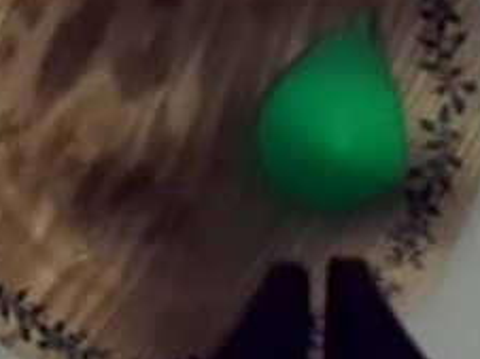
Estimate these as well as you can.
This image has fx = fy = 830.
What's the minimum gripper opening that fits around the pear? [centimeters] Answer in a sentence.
To fit around the pear, the fingers should spread 6.2 cm.
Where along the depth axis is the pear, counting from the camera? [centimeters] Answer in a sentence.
Looking through the camera, the pear is about 32.8 cm away.
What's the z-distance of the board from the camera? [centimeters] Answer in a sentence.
The board appears at a camera distance of 38.7 cm.
